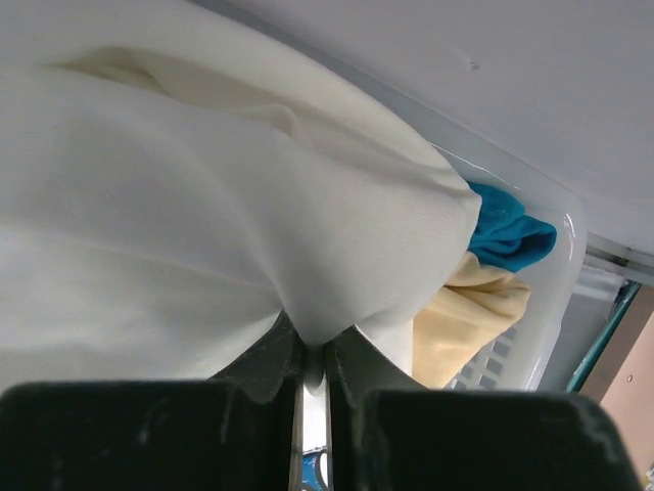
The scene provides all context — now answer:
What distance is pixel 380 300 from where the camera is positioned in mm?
140

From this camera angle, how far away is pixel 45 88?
0.306 feet

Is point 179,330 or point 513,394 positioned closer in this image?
point 513,394

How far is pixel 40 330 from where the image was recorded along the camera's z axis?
0.440ft

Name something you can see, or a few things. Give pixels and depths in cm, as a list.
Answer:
- pale yellow t-shirt [470,317]: 18.5 cm
- white basket [558,266]: 20.2 cm
- blue t-shirt [507,231]: 18.5 cm
- white t-shirt [204,205]: 12.3 cm

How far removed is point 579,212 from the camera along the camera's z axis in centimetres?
19.5

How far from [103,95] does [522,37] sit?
0.094 m

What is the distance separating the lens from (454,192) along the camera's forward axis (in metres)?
0.142

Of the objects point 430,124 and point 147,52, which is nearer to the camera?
point 147,52

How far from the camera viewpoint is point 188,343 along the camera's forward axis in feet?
0.494

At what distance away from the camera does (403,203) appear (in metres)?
0.131

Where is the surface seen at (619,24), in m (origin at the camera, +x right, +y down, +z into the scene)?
(0.049, -0.038, 0.066)

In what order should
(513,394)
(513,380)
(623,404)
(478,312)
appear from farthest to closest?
(623,404) → (513,380) → (478,312) → (513,394)

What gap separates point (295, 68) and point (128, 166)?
5.4 centimetres

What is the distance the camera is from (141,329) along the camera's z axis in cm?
14.5

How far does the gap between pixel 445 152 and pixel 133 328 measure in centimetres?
13.0

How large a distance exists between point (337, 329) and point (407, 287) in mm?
46

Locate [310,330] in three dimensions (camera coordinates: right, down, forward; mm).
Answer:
(-4, 22, 105)
